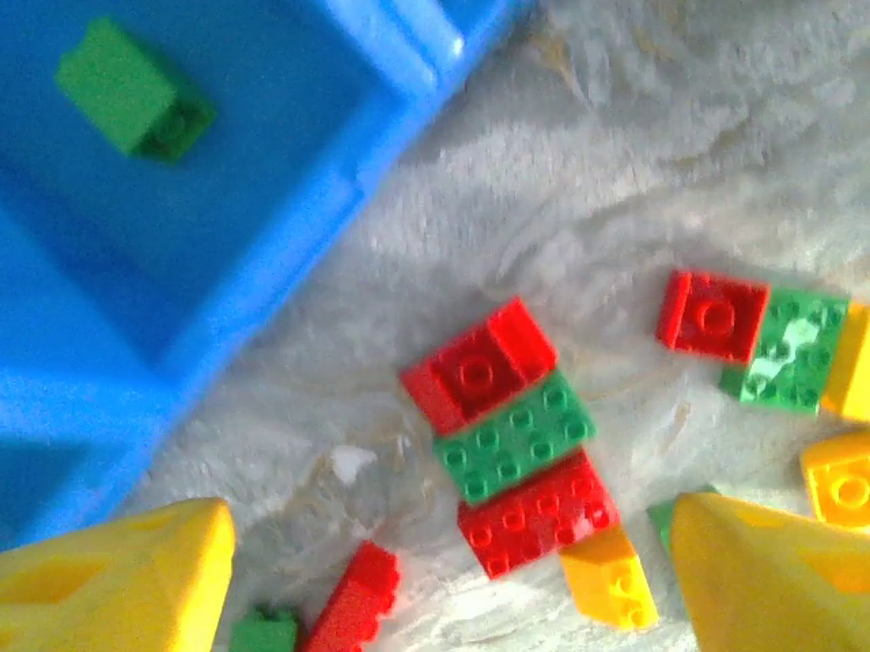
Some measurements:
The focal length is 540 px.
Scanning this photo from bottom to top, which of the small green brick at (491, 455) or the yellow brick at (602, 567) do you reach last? the small green brick
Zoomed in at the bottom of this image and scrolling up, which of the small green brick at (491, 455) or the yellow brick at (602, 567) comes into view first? the yellow brick
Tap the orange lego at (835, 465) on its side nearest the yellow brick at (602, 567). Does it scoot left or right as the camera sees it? right
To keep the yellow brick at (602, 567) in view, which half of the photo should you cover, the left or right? left
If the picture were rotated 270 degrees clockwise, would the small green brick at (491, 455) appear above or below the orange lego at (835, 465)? below
